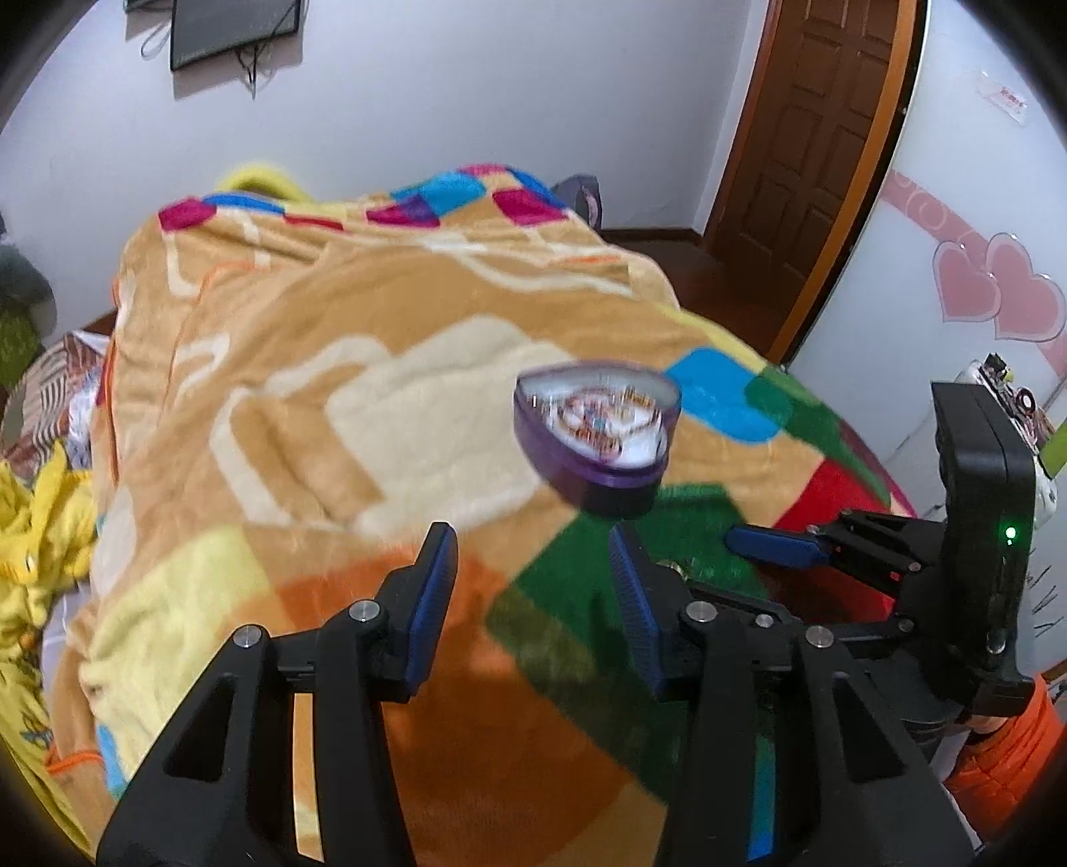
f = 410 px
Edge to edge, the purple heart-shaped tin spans 3 inches.
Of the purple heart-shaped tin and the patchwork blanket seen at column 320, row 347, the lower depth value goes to the purple heart-shaped tin.
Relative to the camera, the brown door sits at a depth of 45 inches.
